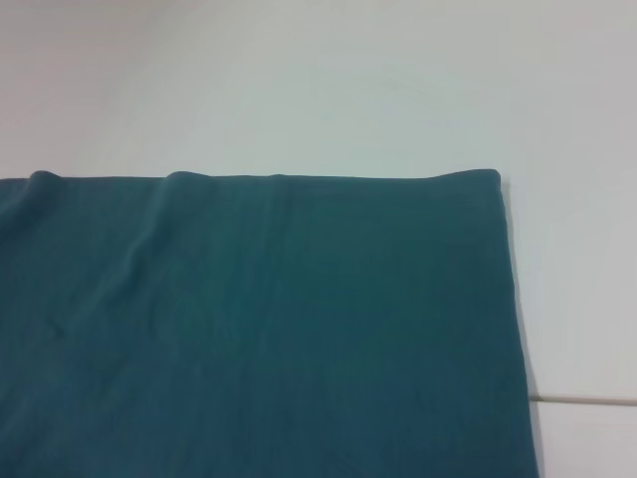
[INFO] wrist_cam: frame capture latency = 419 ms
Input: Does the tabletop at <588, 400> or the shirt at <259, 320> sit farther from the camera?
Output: the shirt
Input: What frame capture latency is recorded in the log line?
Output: 419 ms
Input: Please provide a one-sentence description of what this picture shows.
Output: A piece of dark teal fabric with a few soft creases lies on a plain, pale surface that has a thin seam near the lower right.
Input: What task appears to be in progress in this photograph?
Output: The scene suggests that an item of fabric is being laid out or folded on a flat surface.
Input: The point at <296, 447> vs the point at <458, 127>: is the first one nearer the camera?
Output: yes
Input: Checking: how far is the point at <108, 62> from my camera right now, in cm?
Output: 61 centimeters
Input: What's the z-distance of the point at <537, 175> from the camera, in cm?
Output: 45 centimeters
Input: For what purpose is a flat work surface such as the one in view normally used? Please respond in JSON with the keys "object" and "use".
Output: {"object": "flat work surface", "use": "supporting items while they are arranged or worked on"}
